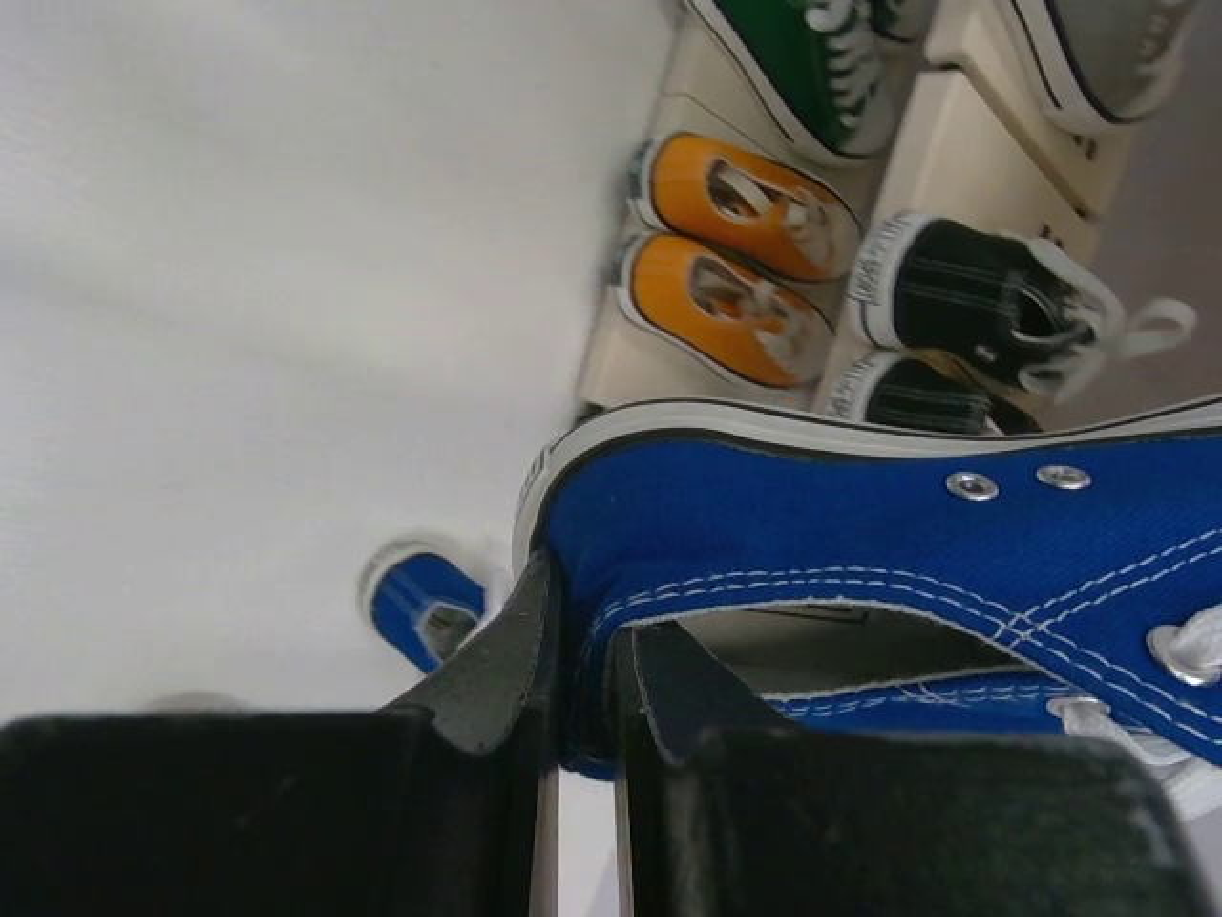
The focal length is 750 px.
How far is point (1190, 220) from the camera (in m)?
0.503
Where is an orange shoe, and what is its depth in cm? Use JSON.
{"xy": [707, 190], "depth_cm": 47.5}
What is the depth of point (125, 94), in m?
0.356
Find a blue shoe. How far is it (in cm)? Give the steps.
Pixel: (422, 602)
Endpoints: (384, 639), (450, 561)
Apparent span = √((450 - 384)² + (639 - 561)²) = 102 px
Actual span ≈ 6.4 cm
Distance from the camera = focal length × actual span / apparent span = 750 × 6.4 / 102 = 47.1 cm
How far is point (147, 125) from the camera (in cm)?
36.5
